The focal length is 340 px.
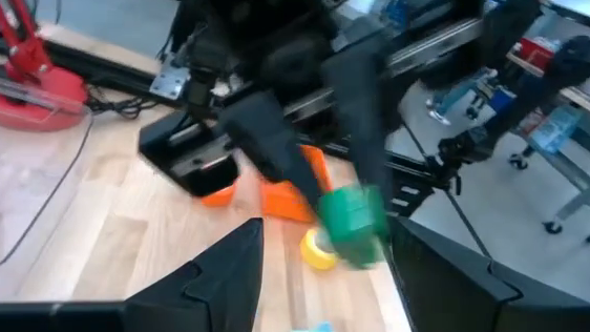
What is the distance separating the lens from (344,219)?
0.341ft

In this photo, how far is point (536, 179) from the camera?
386.3 cm

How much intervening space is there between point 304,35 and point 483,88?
4637mm

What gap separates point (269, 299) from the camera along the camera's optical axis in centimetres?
41.1

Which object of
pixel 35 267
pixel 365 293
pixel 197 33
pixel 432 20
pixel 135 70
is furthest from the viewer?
pixel 135 70

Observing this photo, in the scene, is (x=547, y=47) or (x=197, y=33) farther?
(x=547, y=47)

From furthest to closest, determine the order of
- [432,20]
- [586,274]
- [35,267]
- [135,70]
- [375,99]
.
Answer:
1. [586,274]
2. [135,70]
3. [35,267]
4. [432,20]
5. [375,99]

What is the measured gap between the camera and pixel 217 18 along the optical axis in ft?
0.47

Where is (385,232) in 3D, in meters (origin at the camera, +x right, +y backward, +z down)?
(0.029, -0.108, 0.021)

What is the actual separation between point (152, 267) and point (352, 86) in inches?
13.23

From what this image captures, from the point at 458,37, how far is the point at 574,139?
4096 millimetres

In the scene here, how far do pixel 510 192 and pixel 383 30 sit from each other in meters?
3.75

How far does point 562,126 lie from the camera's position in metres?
3.23

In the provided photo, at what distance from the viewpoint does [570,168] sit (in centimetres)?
305.3

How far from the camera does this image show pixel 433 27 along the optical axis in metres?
0.17

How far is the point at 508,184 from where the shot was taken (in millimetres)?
3419

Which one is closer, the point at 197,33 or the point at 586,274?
the point at 197,33

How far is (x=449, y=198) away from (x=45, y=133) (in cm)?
278.1

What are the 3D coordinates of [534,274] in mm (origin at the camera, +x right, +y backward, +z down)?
(1652, -2312, 748)

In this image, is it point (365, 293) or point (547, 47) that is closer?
point (365, 293)

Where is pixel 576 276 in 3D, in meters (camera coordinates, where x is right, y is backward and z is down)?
(2.114, -2.518, 0.831)

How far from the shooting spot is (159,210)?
447 millimetres

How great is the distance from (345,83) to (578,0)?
192.42 inches
